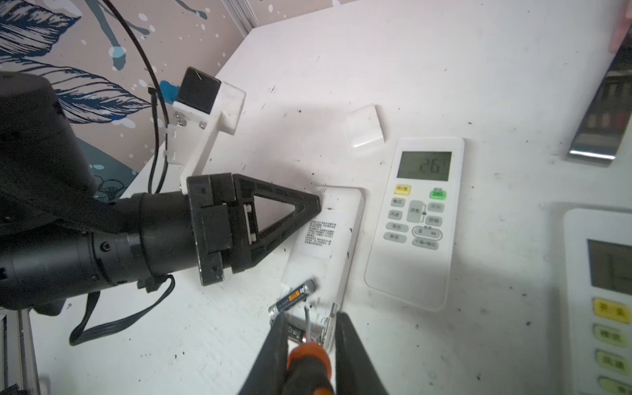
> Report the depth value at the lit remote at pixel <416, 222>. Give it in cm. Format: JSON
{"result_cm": 17.1}
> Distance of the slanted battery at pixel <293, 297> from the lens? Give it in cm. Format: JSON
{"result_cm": 18.1}
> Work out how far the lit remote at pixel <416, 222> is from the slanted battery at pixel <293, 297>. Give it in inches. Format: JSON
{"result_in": 4.3}
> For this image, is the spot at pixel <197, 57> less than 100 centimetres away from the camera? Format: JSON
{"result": true}
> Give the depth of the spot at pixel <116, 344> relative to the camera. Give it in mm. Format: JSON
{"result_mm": 261}
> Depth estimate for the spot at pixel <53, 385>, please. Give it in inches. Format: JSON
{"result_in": 10.7}
